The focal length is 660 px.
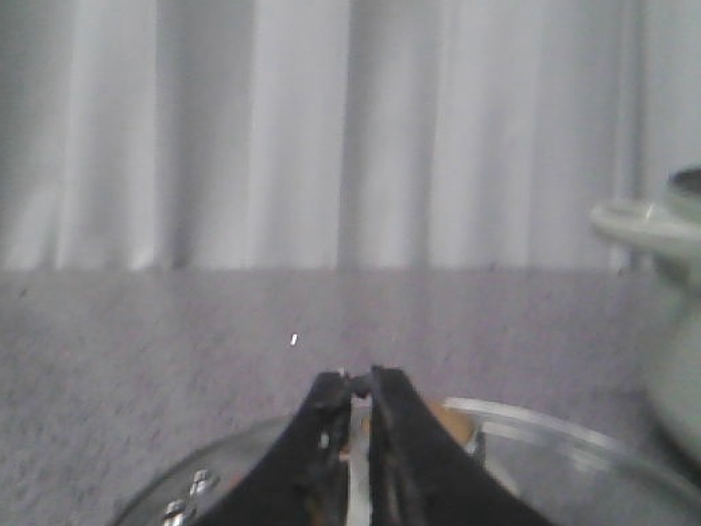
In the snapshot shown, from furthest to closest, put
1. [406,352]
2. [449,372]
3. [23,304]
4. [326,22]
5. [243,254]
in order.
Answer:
[243,254]
[326,22]
[23,304]
[406,352]
[449,372]

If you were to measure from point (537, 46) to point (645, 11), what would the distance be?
11.1 cm

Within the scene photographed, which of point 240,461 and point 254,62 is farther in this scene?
point 254,62

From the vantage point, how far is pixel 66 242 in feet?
2.289

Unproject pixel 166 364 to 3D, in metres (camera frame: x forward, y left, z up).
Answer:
(0.455, 0.125, -0.069)

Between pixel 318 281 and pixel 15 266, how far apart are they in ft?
1.083

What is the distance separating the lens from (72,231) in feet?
2.274

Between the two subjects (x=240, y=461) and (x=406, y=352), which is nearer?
(x=240, y=461)

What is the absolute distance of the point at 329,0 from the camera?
63.0 centimetres

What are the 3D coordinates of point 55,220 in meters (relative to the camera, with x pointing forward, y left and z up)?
(0.706, 0.309, 0.045)

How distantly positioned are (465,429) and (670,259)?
0.116 meters

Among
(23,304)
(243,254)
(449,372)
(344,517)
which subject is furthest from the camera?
(243,254)

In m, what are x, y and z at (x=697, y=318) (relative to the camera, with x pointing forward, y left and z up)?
(0.274, -0.143, -0.023)

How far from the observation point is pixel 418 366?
444 mm

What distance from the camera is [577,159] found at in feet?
2.144

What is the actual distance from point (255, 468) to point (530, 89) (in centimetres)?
61.9

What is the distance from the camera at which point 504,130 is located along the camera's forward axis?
2.143 feet

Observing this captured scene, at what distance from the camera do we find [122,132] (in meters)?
0.665

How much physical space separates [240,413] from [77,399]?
0.104 m

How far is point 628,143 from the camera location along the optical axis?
0.655 m

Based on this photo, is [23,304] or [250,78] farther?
[250,78]

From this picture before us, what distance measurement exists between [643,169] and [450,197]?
0.195m

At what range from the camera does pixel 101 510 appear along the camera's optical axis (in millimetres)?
299
